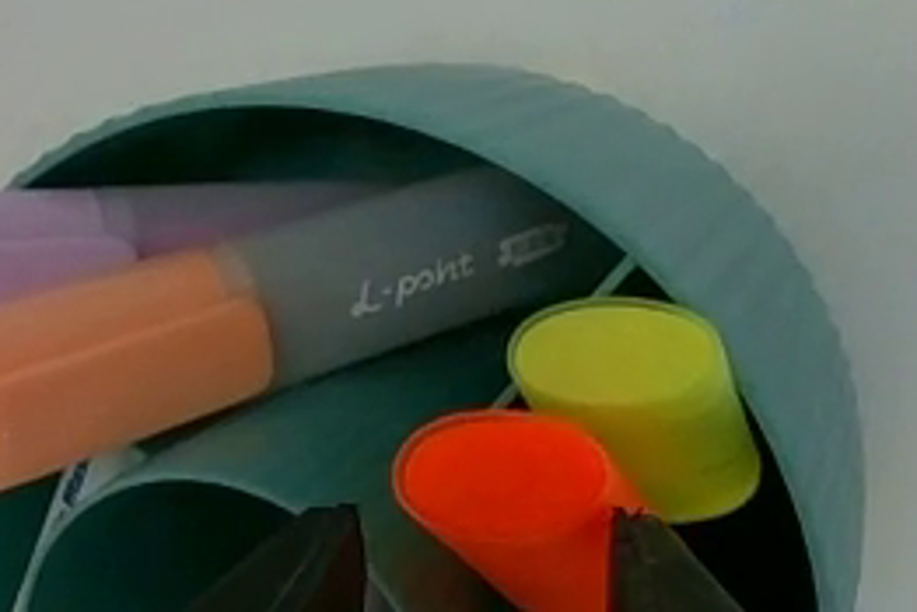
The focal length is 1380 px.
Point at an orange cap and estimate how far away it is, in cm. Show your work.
Position in the image: (516, 491)
Opposite edges: (477, 569), (592, 437)
Size in pixels = √((592 - 477)² + (569 - 437)²) = 175 px
Physical size ≈ 2.0 cm
Distance from the camera = focal length × physical size / size in pixels = 1380 × 2.0 / 175 = 15.8 cm
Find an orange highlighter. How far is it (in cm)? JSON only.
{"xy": [43, 382], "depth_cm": 16.5}
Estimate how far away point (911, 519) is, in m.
0.262
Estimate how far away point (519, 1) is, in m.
0.258
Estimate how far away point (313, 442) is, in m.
0.176
